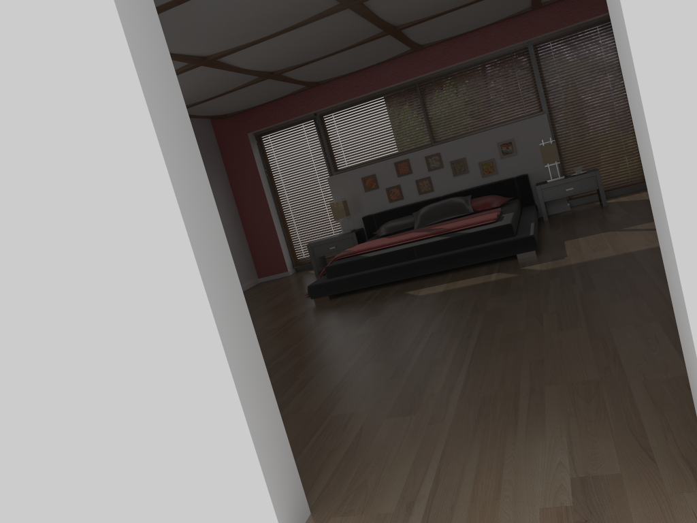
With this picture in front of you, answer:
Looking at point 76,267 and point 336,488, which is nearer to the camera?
point 76,267

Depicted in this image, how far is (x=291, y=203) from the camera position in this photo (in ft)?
28.6

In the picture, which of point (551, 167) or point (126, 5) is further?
point (551, 167)

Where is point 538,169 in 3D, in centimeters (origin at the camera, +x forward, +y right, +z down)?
(736, 231, -112)

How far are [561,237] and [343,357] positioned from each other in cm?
296

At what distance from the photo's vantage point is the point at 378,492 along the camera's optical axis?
2043 millimetres

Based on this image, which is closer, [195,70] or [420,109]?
[195,70]

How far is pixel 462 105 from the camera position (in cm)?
774

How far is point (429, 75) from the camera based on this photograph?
7768 millimetres

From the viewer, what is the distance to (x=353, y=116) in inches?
322

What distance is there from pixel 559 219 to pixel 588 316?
3.86m

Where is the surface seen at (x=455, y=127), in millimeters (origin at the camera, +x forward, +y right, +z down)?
(7823, 1381, -1742)

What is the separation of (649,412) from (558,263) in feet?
8.92

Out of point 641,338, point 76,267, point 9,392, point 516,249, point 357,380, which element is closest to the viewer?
point 76,267

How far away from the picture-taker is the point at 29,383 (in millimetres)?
2016

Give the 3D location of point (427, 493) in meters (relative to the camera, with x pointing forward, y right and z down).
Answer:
(1.95, 0.26, 0.75)

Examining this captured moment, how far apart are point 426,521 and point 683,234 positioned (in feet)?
3.54

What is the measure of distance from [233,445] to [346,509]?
0.46m

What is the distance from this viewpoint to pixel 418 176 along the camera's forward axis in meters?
7.81

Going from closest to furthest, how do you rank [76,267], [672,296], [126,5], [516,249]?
[672,296]
[126,5]
[76,267]
[516,249]

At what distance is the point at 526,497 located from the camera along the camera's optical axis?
5.83 ft

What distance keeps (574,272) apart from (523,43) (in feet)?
13.6

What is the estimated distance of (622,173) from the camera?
7362 millimetres
